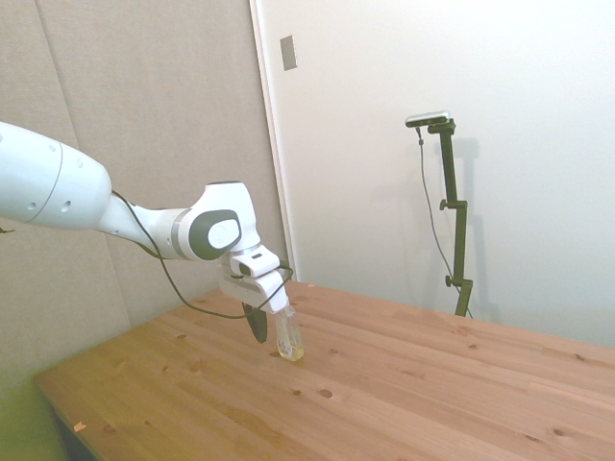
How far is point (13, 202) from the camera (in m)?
0.43
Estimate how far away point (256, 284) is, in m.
0.73
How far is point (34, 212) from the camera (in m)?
0.45
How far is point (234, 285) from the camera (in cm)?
79.8
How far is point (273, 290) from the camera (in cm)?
70.8
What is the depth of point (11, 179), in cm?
41.5
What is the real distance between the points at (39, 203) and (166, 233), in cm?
23.2
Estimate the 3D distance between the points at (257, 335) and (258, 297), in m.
0.13
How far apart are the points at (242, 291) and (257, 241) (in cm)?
11.4
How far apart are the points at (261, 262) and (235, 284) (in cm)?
11.9
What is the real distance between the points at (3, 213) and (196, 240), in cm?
25.6
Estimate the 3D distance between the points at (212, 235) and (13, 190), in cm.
28.1
